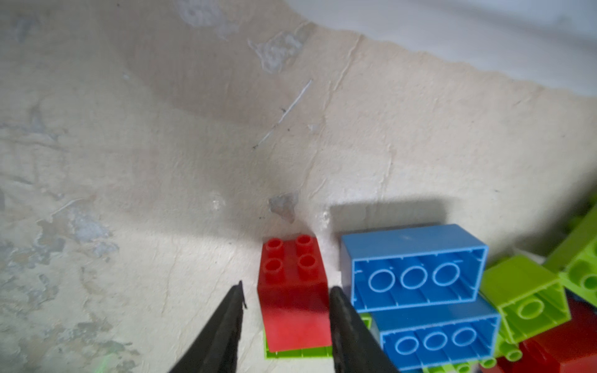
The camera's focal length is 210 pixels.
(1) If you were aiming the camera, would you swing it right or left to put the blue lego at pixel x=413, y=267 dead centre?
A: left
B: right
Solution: B
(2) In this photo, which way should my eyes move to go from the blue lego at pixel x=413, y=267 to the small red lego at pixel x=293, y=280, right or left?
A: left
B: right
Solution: A
